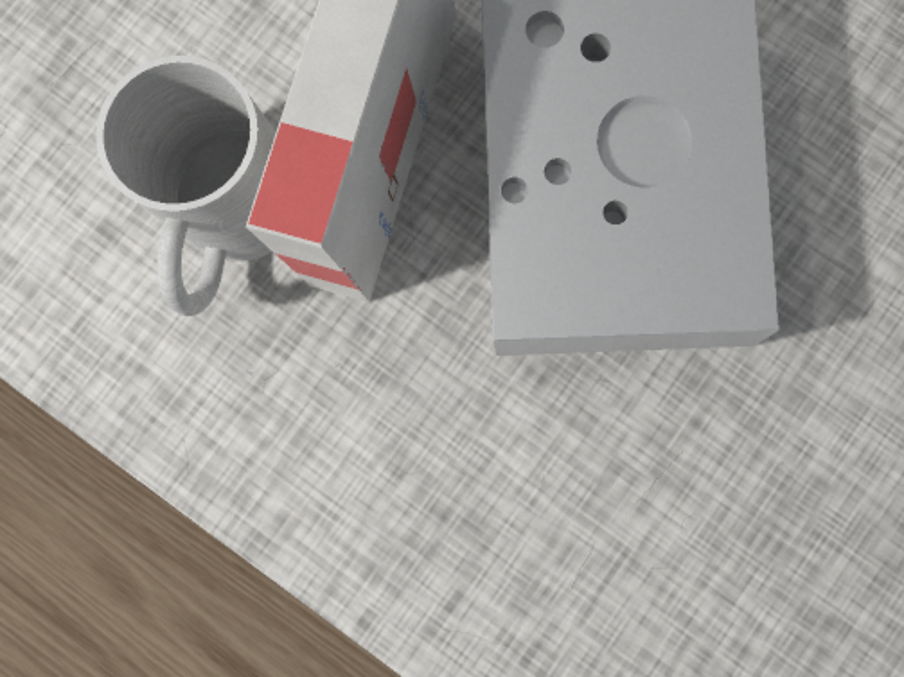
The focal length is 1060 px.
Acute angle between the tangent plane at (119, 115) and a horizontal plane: 90 degrees
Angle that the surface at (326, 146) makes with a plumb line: 90 degrees
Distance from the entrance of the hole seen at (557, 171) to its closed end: 11 mm
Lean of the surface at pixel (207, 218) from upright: 0 degrees
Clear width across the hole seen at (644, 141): 44 mm
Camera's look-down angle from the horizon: 81 degrees
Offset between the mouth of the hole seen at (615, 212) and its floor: 19 mm
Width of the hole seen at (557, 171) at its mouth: 13 mm
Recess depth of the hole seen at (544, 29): 9 mm
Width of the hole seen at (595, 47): 14 mm
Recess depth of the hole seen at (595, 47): 28 mm
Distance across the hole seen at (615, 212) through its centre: 11 mm
